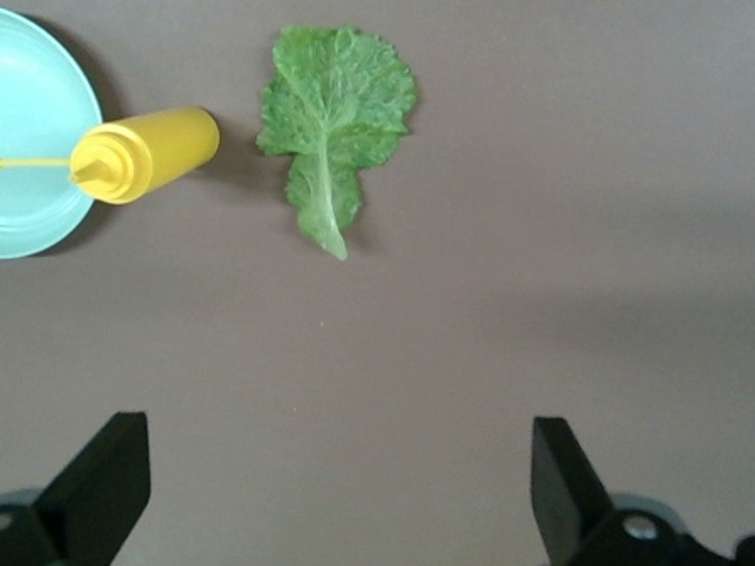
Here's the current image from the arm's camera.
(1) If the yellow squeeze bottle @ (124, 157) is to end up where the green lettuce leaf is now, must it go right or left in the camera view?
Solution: Right.
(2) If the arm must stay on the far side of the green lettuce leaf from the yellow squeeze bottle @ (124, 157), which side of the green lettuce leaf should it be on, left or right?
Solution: Right.
